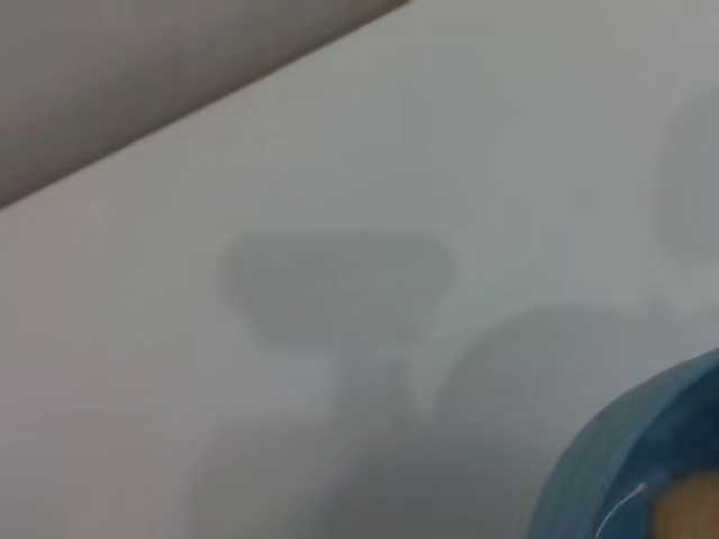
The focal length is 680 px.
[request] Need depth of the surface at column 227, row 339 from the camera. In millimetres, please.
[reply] 293 mm
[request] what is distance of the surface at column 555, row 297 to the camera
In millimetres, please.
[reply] 298 mm
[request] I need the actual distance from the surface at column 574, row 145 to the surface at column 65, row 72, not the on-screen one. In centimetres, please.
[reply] 24.3 cm
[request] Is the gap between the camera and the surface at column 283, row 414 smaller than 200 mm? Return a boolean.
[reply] False
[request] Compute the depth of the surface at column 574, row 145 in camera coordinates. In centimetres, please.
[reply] 32.8 cm
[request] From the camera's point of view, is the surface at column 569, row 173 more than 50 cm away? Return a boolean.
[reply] False
